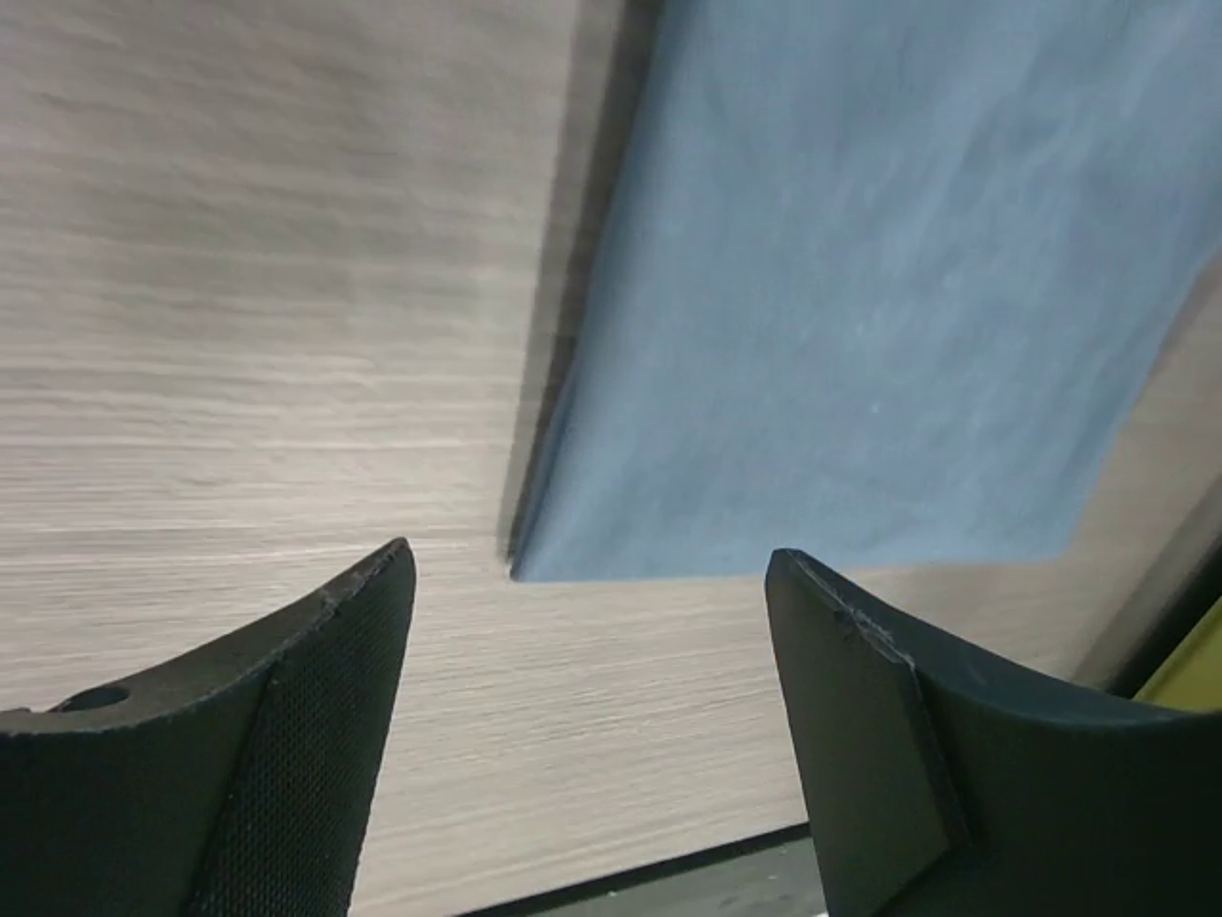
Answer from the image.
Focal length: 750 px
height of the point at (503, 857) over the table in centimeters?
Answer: 0.0 centimetres
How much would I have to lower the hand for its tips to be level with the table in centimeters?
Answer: 8.2 centimetres
